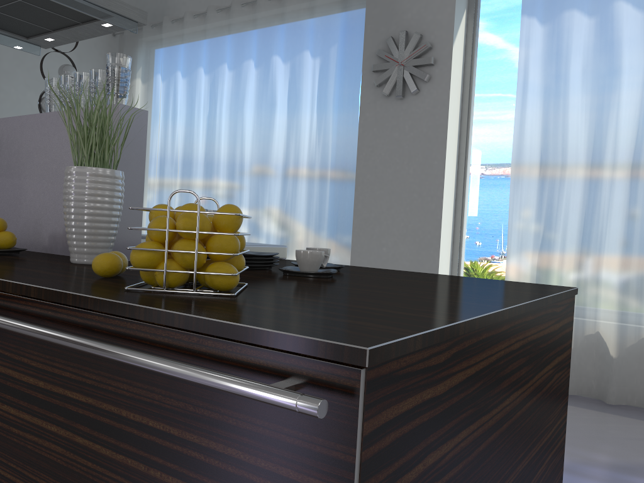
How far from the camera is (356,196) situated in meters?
4.45

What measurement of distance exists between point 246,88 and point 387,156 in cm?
174

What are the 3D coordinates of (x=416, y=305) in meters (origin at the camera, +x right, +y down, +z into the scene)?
(0.16, 0.11, 0.97)

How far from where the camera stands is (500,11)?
13.6 feet

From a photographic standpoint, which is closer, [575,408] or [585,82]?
[575,408]

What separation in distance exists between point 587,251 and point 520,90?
1.19 meters

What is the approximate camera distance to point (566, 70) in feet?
12.1

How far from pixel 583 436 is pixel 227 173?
3687 mm

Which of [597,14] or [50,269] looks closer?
[50,269]

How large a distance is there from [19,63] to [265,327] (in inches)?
234

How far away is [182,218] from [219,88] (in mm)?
4784

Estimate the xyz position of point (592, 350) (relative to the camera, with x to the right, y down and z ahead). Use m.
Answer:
(1.74, 0.70, 3.58)

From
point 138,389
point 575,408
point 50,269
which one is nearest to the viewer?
point 138,389

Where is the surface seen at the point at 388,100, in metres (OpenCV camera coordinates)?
(0.52, -1.09, 4.31)

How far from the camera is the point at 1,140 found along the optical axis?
193cm

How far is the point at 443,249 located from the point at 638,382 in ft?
4.89

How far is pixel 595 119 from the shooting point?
3.56 meters

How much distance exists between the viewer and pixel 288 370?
2.09 feet

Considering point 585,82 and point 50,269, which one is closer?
point 50,269

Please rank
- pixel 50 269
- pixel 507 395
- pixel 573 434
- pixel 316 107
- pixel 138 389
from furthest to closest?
pixel 316 107 > pixel 573 434 > pixel 50 269 > pixel 507 395 > pixel 138 389

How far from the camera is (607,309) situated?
3.52m

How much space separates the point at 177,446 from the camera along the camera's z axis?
737 mm

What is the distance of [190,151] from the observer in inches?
222
